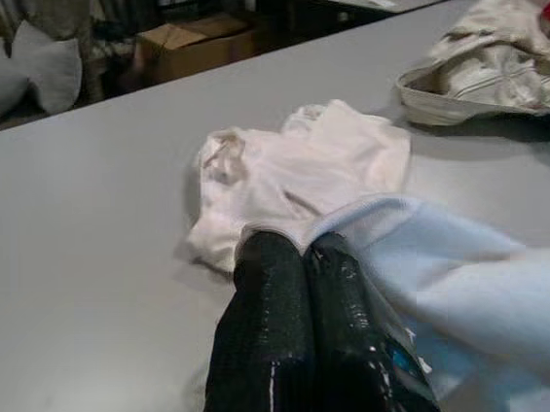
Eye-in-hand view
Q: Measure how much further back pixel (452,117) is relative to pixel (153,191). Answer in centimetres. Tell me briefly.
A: Something like 7.4 cm.
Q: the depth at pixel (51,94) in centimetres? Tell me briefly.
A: Close to 116.8 cm.
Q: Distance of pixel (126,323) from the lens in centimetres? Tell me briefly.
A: Approximately 31.3 cm.
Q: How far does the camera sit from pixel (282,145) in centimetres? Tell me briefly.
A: I'd say 47.3 cm.
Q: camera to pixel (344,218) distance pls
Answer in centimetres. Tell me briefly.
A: Estimated at 9.7 cm.
